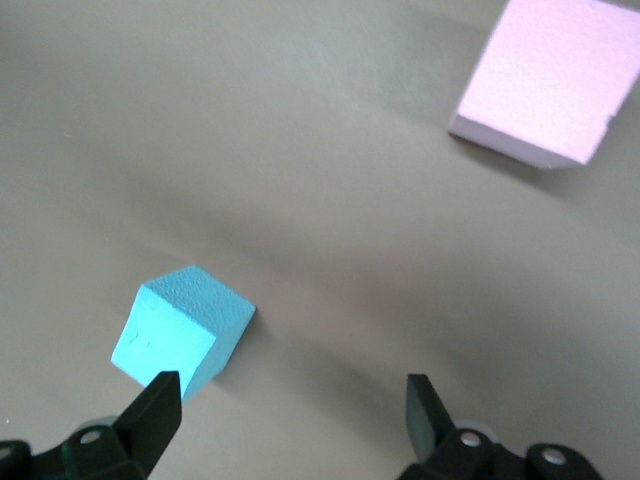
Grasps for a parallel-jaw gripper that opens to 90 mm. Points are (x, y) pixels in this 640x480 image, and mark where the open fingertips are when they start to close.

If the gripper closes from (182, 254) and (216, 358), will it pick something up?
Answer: No

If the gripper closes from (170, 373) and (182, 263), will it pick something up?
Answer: Yes

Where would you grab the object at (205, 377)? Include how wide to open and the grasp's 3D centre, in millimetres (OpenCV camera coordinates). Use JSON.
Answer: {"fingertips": [[159, 272], [219, 384]], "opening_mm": 90, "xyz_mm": [-94, 62, 273]}

